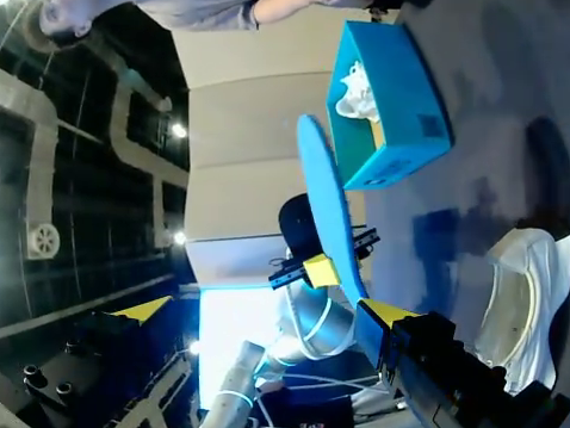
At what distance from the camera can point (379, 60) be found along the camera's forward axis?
380 millimetres

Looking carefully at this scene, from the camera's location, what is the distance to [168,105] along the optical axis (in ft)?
15.459

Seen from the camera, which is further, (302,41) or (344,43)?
(302,41)

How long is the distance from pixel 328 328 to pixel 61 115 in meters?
4.208

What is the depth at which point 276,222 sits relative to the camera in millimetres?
1883

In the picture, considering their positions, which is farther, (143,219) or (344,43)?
(143,219)

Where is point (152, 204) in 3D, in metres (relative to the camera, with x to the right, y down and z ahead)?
(-2.784, -0.197, 4.751)

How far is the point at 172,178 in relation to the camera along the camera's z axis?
5309mm

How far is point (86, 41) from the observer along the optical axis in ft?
7.684

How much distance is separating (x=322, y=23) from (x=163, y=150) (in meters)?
4.481

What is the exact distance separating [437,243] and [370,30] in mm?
460

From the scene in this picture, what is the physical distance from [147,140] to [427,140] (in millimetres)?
5259

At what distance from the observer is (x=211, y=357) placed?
166.2 centimetres

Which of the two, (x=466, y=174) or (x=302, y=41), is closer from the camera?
(x=466, y=174)

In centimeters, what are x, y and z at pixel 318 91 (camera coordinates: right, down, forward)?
(32.3, -110.7, 207.0)

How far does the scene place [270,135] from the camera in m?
2.080

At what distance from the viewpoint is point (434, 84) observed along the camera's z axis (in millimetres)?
367

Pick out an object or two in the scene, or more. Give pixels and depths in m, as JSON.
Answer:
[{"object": "insole", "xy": [329, 216], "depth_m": 0.175}]
